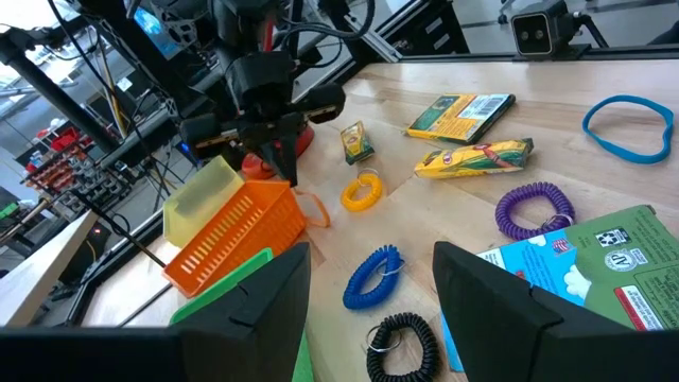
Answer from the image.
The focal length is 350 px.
<question>Which vertical direction in the image is the yellow crayon box near (x=491, y=158) from the black coil? Pick up or down.
A: up
B: down</question>
<answer>A</answer>
<question>which way sideways does the black coil need to go in the picture to line up with the gripper?
A: right
B: left</question>
<answer>B</answer>
<question>Tell me: left or right, which way does the yellow crayon box near (x=491, y=158) have to move in this photo to be in line with the gripper?
A: right
B: left</question>
<answer>B</answer>
